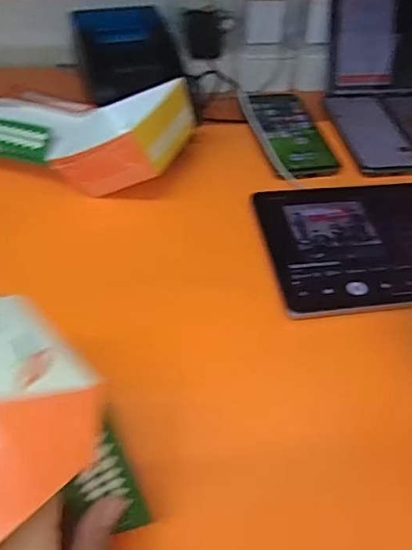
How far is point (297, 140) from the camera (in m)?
0.586
